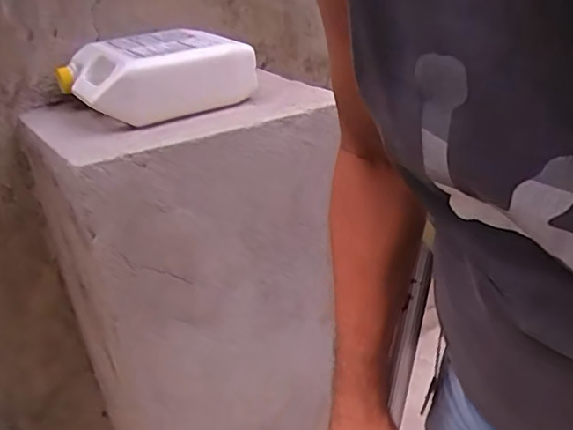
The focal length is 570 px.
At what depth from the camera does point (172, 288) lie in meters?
0.837

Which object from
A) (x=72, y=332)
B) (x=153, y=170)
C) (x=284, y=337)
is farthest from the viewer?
(x=72, y=332)

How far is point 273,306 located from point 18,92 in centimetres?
52.0

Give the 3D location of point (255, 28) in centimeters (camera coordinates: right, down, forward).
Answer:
(-6.0, -36.4, 110.7)

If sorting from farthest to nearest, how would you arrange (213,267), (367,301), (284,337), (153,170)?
(284,337) → (213,267) → (153,170) → (367,301)

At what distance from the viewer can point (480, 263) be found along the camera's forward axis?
30.4cm

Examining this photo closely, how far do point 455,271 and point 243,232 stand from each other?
569mm

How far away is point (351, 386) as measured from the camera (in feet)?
1.603

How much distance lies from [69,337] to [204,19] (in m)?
0.659

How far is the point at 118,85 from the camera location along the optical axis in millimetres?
797

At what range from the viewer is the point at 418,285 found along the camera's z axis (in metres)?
0.530

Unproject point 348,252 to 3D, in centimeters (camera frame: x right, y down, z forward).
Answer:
(5.3, 3.2, 48.8)

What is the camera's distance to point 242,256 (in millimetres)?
917

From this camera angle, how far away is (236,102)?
87.9 cm

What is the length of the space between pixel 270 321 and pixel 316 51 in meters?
0.542

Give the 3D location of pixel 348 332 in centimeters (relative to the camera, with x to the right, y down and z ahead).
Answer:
(5.4, 10.2, 49.1)

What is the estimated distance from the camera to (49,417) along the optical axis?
108.4 cm

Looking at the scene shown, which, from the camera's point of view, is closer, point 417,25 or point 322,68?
point 417,25

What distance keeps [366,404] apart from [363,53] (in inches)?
12.69

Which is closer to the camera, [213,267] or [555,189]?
[555,189]

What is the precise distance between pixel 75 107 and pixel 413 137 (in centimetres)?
77.0

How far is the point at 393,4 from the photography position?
10.08 inches
